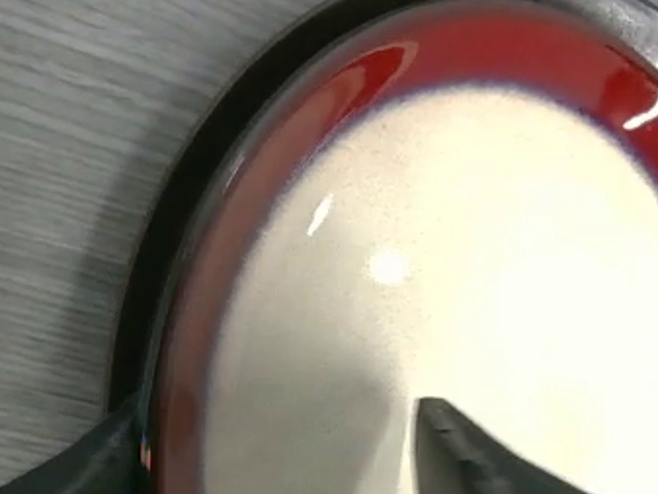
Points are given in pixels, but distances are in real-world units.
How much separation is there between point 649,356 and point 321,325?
10.2 centimetres

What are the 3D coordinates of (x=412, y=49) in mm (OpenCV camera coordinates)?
(18, -43, 174)

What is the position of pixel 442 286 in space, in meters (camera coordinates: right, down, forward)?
(0.028, 0.010, 0.189)

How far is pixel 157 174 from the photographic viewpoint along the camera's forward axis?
18.1cm

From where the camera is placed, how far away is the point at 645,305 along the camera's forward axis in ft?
0.704

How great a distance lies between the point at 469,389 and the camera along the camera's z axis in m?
0.194

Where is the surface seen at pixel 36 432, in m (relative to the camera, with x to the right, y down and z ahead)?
(-0.064, 0.040, 0.162)

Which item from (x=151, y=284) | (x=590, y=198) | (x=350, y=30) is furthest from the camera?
(x=590, y=198)

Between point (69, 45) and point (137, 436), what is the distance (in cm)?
9.4

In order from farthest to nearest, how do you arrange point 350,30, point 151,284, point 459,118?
point 459,118 > point 350,30 > point 151,284

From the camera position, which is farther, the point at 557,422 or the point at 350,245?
the point at 557,422

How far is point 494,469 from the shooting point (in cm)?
10.3

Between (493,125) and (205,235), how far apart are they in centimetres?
8.2

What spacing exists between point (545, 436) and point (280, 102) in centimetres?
11.3

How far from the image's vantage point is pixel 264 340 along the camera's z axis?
0.164 m

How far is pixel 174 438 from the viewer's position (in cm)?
14.3

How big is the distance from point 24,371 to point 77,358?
0.011 m

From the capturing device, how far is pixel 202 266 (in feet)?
0.487

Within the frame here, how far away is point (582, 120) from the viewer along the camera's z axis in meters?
0.205

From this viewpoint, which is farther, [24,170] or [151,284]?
[24,170]

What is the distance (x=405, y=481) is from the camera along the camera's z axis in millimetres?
183

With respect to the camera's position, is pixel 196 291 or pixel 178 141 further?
pixel 178 141
